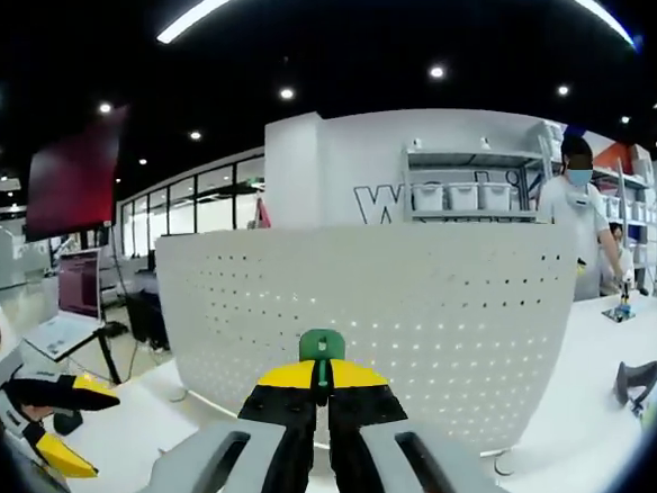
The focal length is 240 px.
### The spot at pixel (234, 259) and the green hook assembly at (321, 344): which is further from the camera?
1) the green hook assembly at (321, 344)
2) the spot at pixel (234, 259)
2) the spot at pixel (234, 259)

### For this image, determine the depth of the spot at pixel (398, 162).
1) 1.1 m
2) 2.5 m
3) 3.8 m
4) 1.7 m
2) 2.5 m

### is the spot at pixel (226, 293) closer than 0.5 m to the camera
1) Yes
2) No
1) Yes

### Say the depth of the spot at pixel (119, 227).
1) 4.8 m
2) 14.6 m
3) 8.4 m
1) 4.8 m

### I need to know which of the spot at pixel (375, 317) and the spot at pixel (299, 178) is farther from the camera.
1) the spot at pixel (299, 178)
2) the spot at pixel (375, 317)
1) the spot at pixel (299, 178)

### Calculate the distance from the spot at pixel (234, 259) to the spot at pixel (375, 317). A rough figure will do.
0.2 m

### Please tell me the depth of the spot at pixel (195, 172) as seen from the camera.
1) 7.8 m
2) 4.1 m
2) 4.1 m

